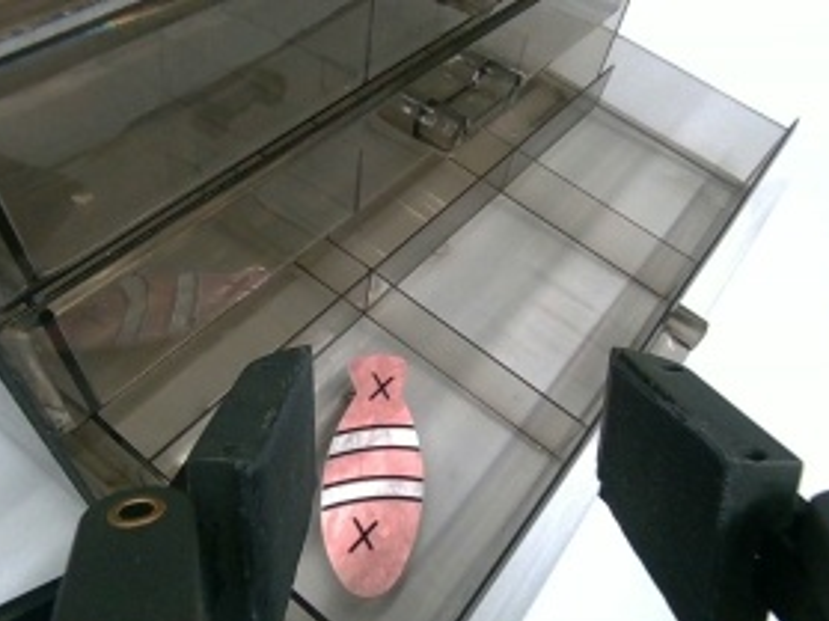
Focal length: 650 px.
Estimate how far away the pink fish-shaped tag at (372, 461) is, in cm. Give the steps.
Real span ≈ 5.7 cm
Edges: (372, 355), (372, 595)
Span in pixels = 595 - 355 = 240 px
Depth = focal length × real span / span in pixels = 650 × 5.7 / 240 = 15.4 cm
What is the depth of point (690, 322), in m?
0.172
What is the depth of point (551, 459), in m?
0.164
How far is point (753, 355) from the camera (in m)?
0.195
